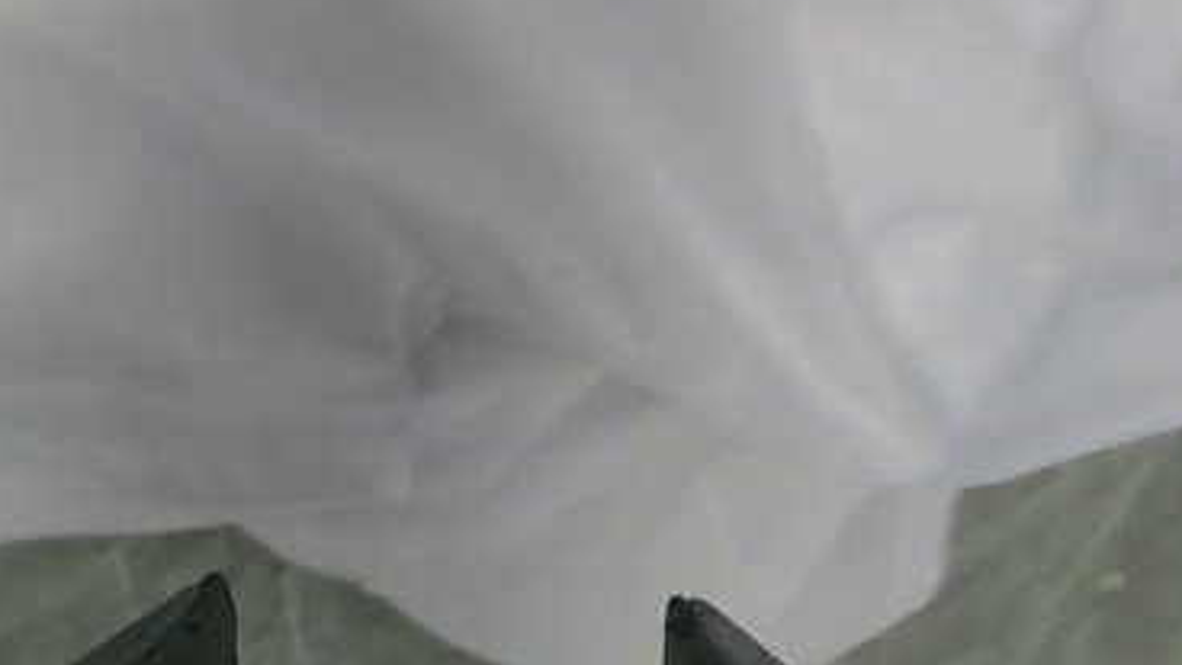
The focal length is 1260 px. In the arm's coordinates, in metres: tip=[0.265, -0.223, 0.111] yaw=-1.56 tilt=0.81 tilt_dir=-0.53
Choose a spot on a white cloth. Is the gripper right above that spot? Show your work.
White cloth: at (534, 155)
Where the gripper would land: (234, 474)
Offset right in the image ≈ 0.058 m
Offset up in the image ≈ 0.057 m
Image right, in the arm's axes = (cos(yaw), sin(yaw)) = (cos(-1.56), sin(-1.56)) = (0.011, -1.000)
Image up, in the arm's axes = (-sin(yaw), cos(yaw)) = (1.000, 0.011)
Move = offset right * image right + offset up * image up = 0.058 * (0.011, -1.000) + 0.057 * (1.000, 0.011) = (0.058, -0.057) m
Goal = tip + move = (0.265, -0.223) + (0.058, -0.057) = (0.323, -0.280) m
Distance to move = sqrt(0.058^2 + (-0.057)^2) = 0.081 m
Lined up (within 0.02 m)? 0.081 >= 0.02, so no
